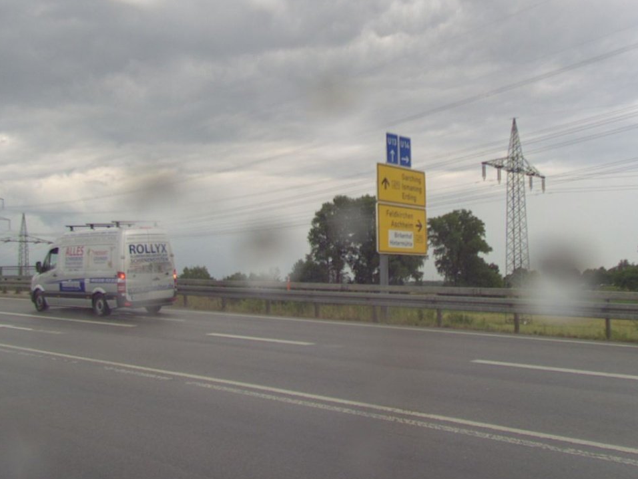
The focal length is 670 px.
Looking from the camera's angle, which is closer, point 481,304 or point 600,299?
point 600,299

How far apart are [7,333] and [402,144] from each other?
1175cm

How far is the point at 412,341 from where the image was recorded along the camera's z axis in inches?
509

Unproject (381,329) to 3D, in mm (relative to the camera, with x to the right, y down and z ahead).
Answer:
(1424, 2001, 15176)

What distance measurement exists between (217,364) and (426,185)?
11831 millimetres

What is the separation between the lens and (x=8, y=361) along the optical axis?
10998 mm

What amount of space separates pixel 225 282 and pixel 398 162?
669cm

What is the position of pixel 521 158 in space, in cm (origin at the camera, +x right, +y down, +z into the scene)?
(2386, -923, 7888)

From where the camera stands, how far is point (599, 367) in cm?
951

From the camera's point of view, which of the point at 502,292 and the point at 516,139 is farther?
the point at 516,139

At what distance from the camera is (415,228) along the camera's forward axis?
19741mm

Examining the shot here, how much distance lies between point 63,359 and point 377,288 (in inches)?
336

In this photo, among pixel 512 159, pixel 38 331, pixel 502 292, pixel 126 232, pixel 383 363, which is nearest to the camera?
pixel 383 363

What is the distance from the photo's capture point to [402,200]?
64.2 feet

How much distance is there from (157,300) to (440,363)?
374 inches

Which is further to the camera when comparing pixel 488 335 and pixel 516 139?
pixel 516 139

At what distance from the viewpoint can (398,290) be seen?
16.9m

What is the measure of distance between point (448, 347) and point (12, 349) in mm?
8218

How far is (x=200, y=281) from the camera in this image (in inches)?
725

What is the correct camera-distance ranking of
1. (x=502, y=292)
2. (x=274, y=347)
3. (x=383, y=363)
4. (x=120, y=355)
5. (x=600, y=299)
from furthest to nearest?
(x=502, y=292), (x=600, y=299), (x=274, y=347), (x=120, y=355), (x=383, y=363)

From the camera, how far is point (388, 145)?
19.3 meters

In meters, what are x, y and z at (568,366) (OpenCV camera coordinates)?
(3.61, 1.77, 9.55)

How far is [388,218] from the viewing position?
62.4 ft
